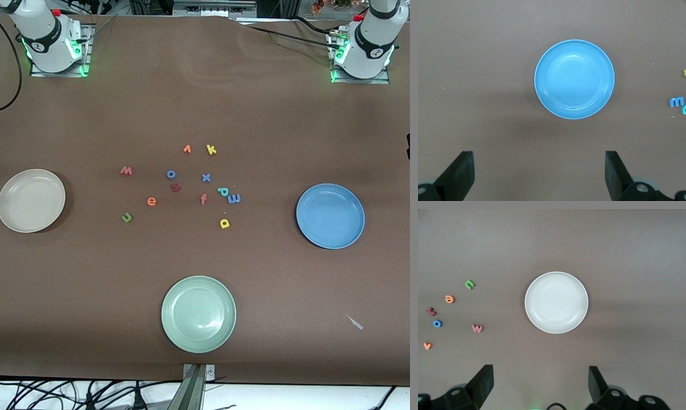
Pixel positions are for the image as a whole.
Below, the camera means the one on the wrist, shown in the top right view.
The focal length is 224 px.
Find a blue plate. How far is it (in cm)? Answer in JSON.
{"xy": [574, 78], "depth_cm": 56.3}
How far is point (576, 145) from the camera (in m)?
0.592
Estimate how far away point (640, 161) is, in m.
0.604
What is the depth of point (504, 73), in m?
0.563
